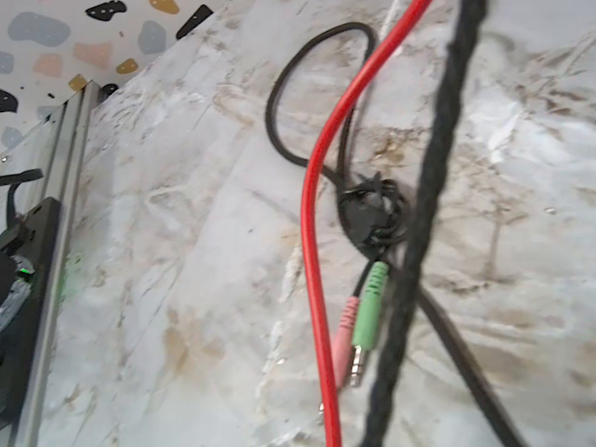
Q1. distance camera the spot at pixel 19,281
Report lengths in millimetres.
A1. 334 mm

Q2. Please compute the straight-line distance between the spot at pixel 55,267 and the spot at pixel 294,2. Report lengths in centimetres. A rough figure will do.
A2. 28 cm

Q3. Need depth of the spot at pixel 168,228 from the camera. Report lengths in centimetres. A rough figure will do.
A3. 30 cm

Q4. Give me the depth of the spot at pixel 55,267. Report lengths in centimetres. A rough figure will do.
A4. 36 cm

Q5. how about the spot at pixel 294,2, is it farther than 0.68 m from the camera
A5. No

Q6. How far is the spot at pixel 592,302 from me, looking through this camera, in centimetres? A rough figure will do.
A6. 14 cm

